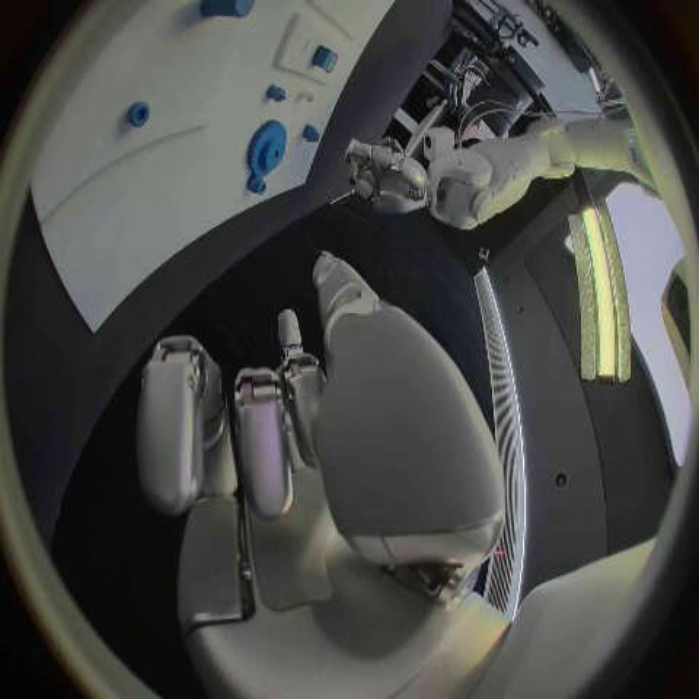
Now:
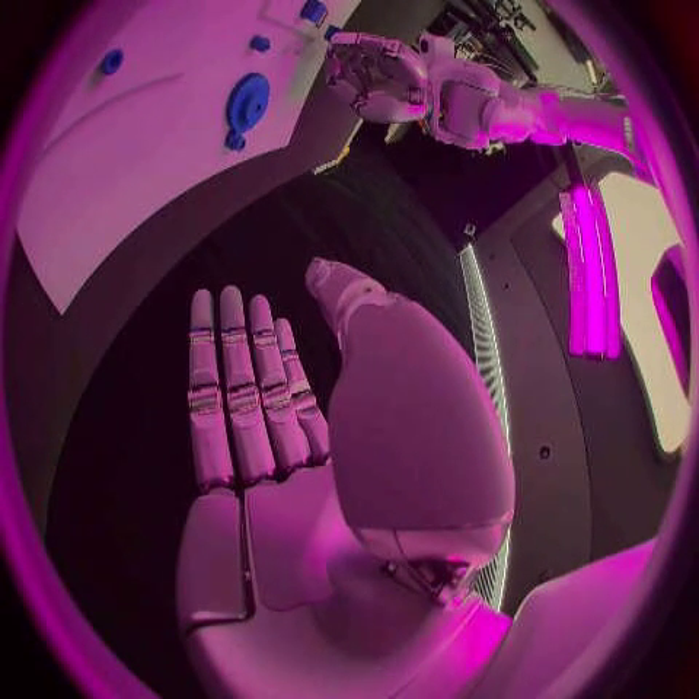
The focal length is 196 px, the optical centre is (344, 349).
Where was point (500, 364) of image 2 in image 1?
[516, 392]
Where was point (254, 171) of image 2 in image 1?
[273, 208]
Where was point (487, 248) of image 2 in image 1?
[501, 271]
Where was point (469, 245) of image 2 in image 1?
[483, 269]
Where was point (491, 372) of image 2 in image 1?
[507, 400]
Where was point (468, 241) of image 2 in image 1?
[482, 264]
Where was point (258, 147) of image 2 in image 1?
[277, 188]
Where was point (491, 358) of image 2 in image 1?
[507, 386]
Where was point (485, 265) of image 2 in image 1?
[500, 289]
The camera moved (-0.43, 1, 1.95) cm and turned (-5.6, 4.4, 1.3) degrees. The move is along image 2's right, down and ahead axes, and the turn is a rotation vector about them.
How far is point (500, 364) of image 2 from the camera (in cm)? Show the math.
Match in image 1: (516, 392)
Lens distortion: too large to triangulate
Depth ≈ 130.9 cm
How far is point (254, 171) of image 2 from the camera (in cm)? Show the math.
Match in image 1: (273, 208)
Lens distortion: too large to triangulate
Depth ≈ 27.1 cm
